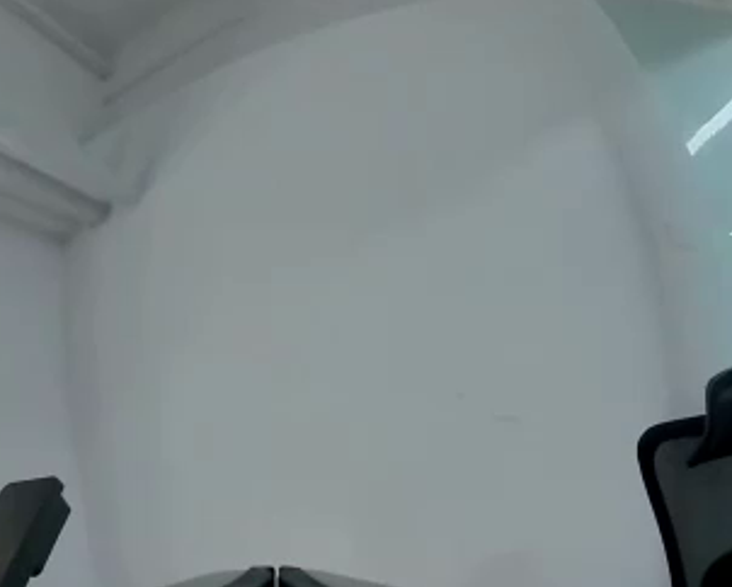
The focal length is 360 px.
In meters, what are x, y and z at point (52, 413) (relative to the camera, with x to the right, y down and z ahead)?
(-1.288, 0.441, 1.102)

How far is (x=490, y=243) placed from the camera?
3.506 feet

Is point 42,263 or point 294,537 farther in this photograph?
point 42,263

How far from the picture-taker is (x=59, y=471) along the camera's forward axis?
1.041 m

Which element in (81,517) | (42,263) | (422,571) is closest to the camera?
(422,571)

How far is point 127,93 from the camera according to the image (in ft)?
5.280

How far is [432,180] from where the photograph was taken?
1.135m

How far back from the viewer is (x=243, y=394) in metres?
1.083

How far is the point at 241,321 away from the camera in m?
1.138

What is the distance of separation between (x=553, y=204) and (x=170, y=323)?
50.47 inches

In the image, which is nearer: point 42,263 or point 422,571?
point 422,571

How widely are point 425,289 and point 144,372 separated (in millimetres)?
1023

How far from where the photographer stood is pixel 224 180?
4.163 feet

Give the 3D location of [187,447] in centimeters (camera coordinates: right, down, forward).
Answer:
(-60.5, 51.8, 107.5)

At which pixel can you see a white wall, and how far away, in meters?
[345, 248], 1.132 meters

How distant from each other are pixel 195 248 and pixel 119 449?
2.775 ft

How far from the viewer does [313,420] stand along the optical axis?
103.1cm

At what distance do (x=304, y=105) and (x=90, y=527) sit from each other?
1930 millimetres
